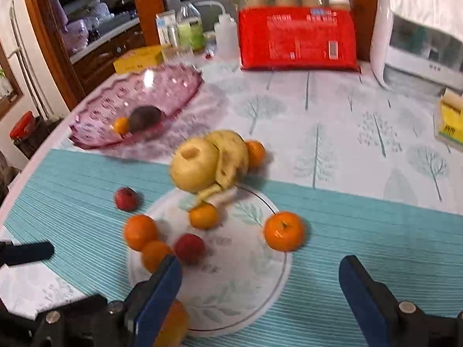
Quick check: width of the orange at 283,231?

48 mm

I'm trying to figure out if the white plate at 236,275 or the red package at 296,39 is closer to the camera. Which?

the white plate

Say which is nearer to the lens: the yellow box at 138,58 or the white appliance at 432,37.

the white appliance

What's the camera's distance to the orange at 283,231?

244 mm

